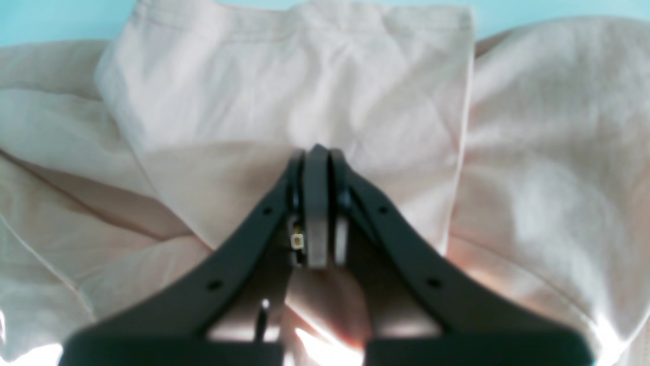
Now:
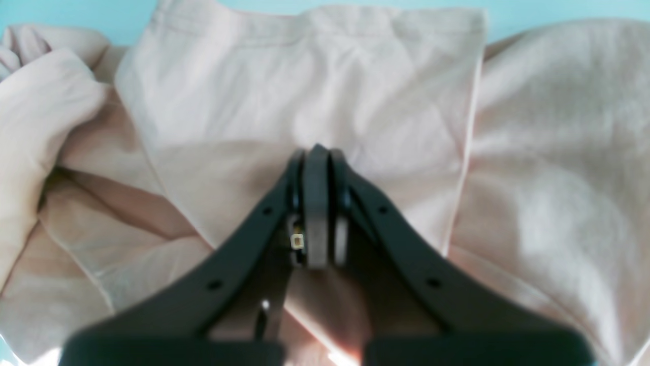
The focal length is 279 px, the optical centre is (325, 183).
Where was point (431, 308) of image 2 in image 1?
on the gripper
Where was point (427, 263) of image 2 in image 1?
on the gripper
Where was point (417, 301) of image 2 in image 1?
on the gripper
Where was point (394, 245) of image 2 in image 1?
on the gripper
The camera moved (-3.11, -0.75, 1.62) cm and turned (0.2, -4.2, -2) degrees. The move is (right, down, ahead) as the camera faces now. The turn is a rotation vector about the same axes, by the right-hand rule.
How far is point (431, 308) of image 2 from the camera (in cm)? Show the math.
Same point in image 1: it moves with the camera, so can't triangulate
Depth ≈ 5.3 cm
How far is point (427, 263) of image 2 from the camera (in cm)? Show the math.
Same point in image 1: it moves with the camera, so can't triangulate
Depth ≈ 6.4 cm
